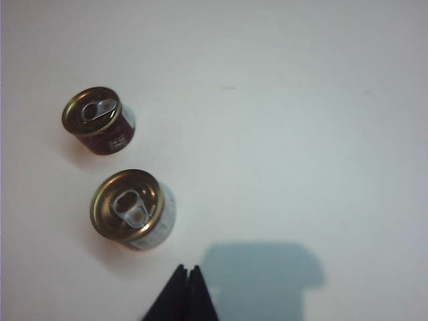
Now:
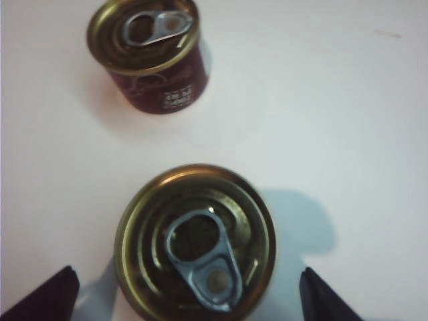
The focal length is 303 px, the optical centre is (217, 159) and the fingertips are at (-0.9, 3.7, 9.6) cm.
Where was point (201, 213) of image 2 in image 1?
[129, 191]
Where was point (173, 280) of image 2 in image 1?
[118, 221]
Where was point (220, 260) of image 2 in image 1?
[138, 208]
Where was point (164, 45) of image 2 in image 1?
[104, 118]
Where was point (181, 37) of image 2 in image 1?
[112, 111]
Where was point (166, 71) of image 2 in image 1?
[106, 130]
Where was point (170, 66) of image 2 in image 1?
[107, 127]
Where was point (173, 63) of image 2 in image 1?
[109, 125]
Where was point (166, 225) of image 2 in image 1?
[113, 200]
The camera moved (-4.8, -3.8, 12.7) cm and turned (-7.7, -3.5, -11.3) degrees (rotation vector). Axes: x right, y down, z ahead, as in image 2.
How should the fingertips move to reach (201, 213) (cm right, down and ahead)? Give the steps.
Match in image 1: (129, 191)
Lens distortion: small
With the camera's turn undone = (129, 191) rotated by (7.7, 3.5, 11.3) degrees = (148, 134)
Disparity in y = 134 - 213 = -79 px
Pixels from centre = 134 - 159 = -25 px
Depth = (focal length * move down - pixels from centre * move ahead) / disparity = (303 * (-3.8) - (-25) * 12.7) / (-79) = (-1151.4 - (-317.5)) / (-79) = -833.9 / (-79) = 10.6 cm
Right of the camera = (x - centre x) * depth / focal length = (201 - 217) * 10.6 / 303 = -0.6 cm
Down from the camera = (y - centre y) * depth / focal length = (213 - 159) * 10.6 / 303 = 1.9 cm
Offset = (right, down, depth) - fingertips = (-0.6, 1.9, 10.6) - (-0.9, 3.7, 9.6) = (0.3, -1.8, 1.0) cm
Between the fingers? no
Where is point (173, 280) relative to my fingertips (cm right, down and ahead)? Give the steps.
Match in image 1: (118, 221)
Lens distortion: small
With the camera's turn undone = (118, 221) rotated by (7.7, 3.5, 11.3) degrees = (133, 161)
Disparity in y = 161 - 280 = -119 px
Pixels from centre = 161 - 159 = 2 px
Depth = (focal length * move down - pixels from centre * move ahead) / disparity = (303 * (-3.8) - 2 * 12.7) / (-119) = (-1151.4 - 25.4) / (-119) = -1176.8 / (-119) = 9.9 cm
Right of the camera = (x - centre x) * depth / focal length = (173 - 217) * 9.9 / 303 = -1.4 cm
Down from the camera = (y - centre y) * depth / focal length = (280 - 159) * 9.9 / 303 = 4.0 cm
Offset = (right, down, depth) - fingertips = (-1.4, 4.0, 9.9) - (-0.9, 3.7, 9.6) = (-0.5, 0.3, 0.3) cm
Between the fingers? yes
